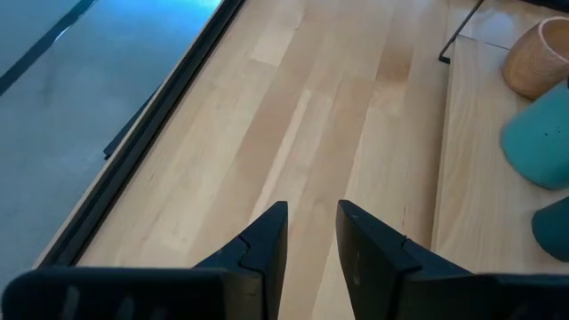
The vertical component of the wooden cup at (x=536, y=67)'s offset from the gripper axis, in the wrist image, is 2 inches up.
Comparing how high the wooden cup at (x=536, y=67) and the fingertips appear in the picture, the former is higher.
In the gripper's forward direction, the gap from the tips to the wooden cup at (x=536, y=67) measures 10 inches.
